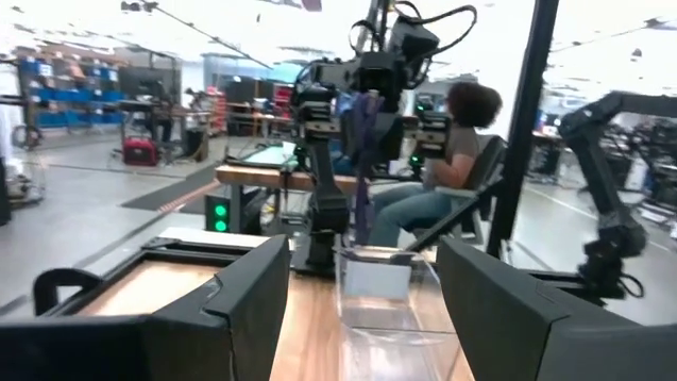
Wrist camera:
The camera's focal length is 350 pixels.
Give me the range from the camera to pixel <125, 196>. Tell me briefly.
3.72 meters or so.

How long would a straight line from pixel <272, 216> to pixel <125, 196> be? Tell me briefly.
Around 2.09 meters, point to point.

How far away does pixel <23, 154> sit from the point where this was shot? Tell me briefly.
3.62 meters from the camera.

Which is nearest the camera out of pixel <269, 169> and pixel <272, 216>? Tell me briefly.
That would be pixel <269, 169>.

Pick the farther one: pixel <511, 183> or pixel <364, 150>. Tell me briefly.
Pixel <511, 183>, by depth.

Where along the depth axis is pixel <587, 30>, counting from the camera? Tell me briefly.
The camera is 4.19 meters from pixel <587, 30>.

